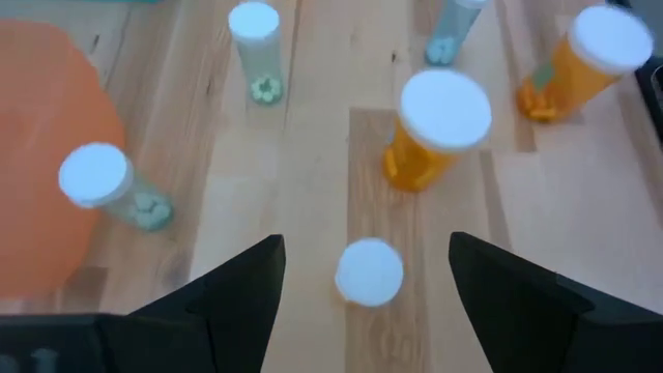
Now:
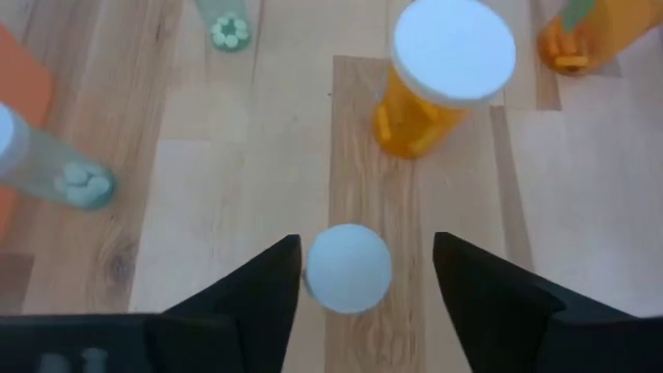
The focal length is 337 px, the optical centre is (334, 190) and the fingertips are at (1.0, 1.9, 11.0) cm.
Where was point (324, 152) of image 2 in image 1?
[343, 186]
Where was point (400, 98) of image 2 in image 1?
[404, 144]
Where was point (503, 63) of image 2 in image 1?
[481, 121]
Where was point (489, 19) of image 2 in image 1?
[469, 89]
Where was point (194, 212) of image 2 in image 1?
[237, 234]
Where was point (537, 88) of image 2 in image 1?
[516, 135]
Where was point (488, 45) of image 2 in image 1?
[470, 107]
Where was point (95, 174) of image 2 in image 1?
[159, 203]
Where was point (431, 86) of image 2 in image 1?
[428, 136]
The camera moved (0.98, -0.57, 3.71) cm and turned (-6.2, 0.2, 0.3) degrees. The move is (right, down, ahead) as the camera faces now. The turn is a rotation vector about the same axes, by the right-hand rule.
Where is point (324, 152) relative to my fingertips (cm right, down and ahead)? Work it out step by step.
Same point in image 1: (343, 186)
Lens distortion: small
Corrected for the turn = (343, 186) rotated by (6.2, -0.2, -0.3) degrees = (342, 149)
Disparity in x = 342 - 324 = 18 px
Pixels from centre = 342 - 334 = 8 px
Depth = (focal length · move right - pixels from centre · move ahead) / disparity = (337 · 0.98 - 8 · 3.71) / 18 = (330.26 - 29.68) / 18 = 300.58 / 18 = 16.7 cm
Right of the camera = (x - centre x) · depth / focal length = (324 - 334) · 16.7 / 337 = -0.5 cm
Down from the camera = (y - centre y) · depth / focal length = (152 - 190) · 16.7 / 337 = -1.9 cm
Offset = (right, down, depth) - fingertips = (-0.5, -1.9, 16.7) - (1.0, 1.9, 11.0) = (-1.5, -3.8, 5.7) cm
Between the fingers? no
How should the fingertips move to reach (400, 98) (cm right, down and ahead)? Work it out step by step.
Same point in image 1: (404, 144)
Lens distortion: small
Corrected for the turn = (404, 144) rotated by (6.2, -0.2, -0.3) degrees = (404, 106)
Disparity in y = 106 - 98 = 8 px, too small to triangulate
Estimated depth ≈ 13.1 cm
Right of the camera = (x - centre x) · depth / focal length = (400 - 334) · 13.1 / 337 = 2.6 cm
Down from the camera = (y - centre y) · depth / focal length = (98 - 190) · 13.1 / 337 = -3.6 cm
Offset = (right, down, depth) - fingertips = (2.6, -3.6, 13.1) - (1.0, 1.9, 11.0) = (1.6, -5.5, 2.1) cm
Between the fingers? no
